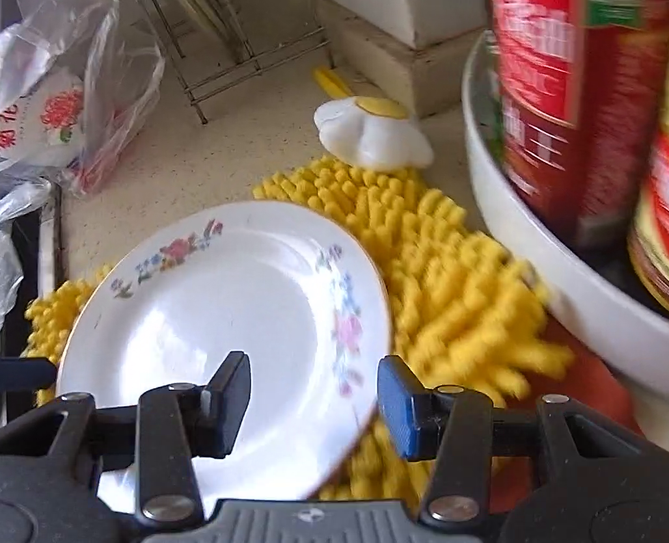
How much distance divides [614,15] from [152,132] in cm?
37.5

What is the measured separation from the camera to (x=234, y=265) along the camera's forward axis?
24.5 centimetres

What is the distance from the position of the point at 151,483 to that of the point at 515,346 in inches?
5.56

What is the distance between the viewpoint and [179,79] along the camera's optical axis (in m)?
0.34

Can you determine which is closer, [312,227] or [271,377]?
[271,377]

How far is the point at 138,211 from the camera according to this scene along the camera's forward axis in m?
0.33

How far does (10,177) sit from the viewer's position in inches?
12.13

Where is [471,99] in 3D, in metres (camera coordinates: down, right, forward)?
(-0.083, 0.068, 0.220)

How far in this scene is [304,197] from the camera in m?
0.26

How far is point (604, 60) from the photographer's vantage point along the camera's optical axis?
0.11 metres

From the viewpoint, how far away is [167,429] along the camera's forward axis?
0.08 meters

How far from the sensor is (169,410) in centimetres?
8.5

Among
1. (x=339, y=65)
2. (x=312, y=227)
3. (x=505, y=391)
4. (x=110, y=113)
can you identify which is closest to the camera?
(x=505, y=391)

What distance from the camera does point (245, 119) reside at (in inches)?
14.20

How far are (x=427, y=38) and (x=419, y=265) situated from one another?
167 millimetres

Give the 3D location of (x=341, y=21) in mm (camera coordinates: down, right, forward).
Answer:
(-195, 7, 342)

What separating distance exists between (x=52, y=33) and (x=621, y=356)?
0.39 meters

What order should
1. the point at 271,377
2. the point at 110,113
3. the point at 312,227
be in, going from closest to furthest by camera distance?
the point at 271,377
the point at 312,227
the point at 110,113

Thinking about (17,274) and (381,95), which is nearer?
(17,274)

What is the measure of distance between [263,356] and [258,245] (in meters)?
0.06

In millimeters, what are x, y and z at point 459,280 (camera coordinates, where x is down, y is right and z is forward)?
(4, 51, 195)

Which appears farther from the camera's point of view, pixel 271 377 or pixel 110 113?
pixel 110 113

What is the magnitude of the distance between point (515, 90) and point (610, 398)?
0.398 feet
